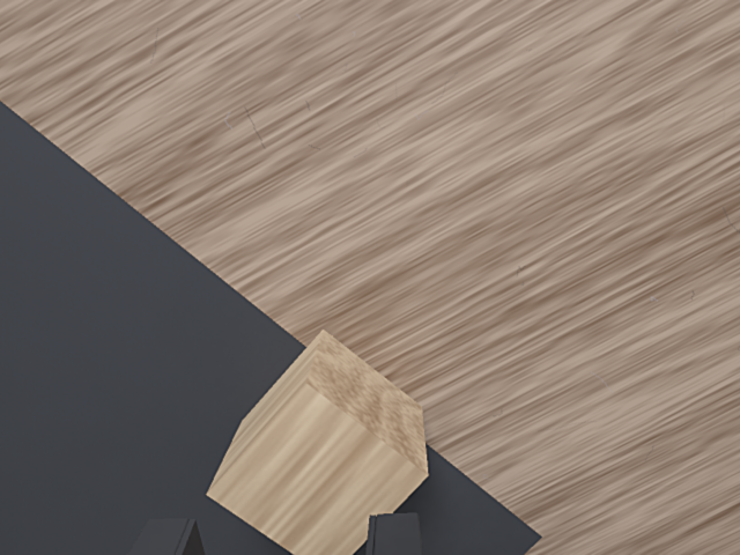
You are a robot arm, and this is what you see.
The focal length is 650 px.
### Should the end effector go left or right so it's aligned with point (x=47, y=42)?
left

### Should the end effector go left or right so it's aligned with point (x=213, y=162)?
left

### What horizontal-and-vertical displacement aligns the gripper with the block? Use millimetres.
4 right / 0 up

